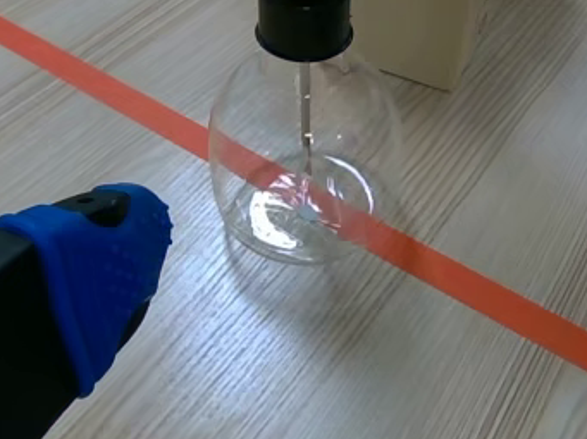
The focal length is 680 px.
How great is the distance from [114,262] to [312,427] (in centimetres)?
21.7

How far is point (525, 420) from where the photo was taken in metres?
0.292

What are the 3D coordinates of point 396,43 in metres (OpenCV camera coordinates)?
(0.064, -0.109, 0.413)

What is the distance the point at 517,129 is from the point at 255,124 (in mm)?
183

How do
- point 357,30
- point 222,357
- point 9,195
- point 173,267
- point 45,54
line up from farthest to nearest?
point 45,54 > point 357,30 > point 9,195 > point 173,267 > point 222,357

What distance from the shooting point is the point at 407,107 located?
16.32 inches

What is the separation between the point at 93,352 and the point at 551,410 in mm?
250

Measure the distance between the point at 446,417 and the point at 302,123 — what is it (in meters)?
0.144

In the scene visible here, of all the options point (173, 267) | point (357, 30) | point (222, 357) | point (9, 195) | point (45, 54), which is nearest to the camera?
point (222, 357)

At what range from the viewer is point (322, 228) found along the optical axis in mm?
328

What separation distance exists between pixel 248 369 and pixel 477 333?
10.9 centimetres

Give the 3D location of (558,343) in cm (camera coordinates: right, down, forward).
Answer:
(12.6, 6.0, 31.3)

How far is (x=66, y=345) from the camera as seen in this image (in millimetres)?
96

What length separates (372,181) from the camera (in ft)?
1.068

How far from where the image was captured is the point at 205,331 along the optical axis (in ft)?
1.081

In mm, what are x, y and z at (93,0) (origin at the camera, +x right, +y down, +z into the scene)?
(-140, -155, 493)

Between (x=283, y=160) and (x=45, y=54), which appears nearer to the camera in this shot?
(x=283, y=160)

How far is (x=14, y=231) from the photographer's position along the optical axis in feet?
0.294

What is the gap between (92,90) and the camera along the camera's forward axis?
435mm

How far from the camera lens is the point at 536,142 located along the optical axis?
0.392m

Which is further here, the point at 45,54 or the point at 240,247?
the point at 45,54

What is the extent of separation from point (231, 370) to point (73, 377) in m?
0.224

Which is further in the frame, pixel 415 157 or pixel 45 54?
pixel 45 54
